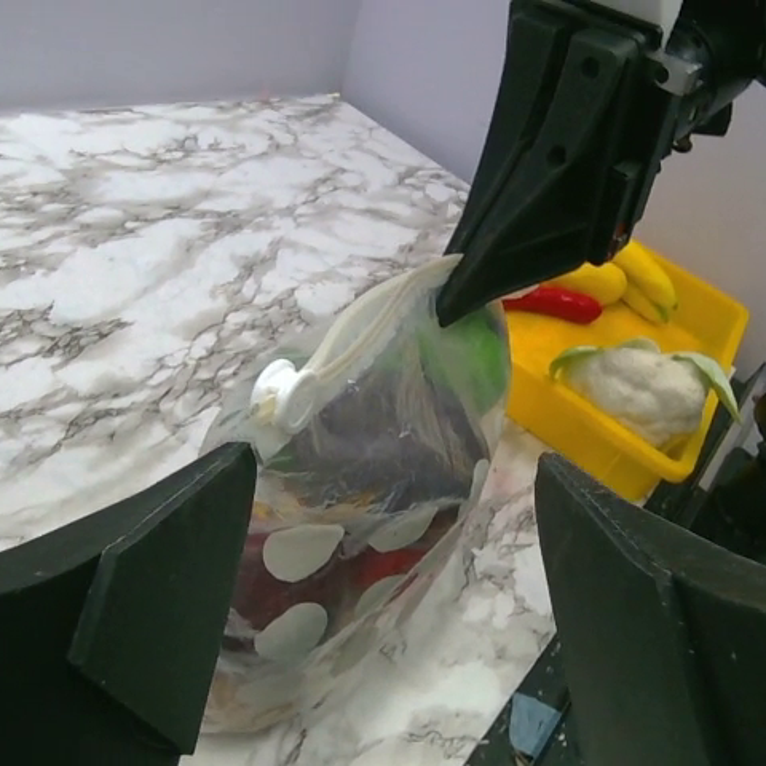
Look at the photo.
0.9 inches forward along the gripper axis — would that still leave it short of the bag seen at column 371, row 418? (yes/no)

Yes

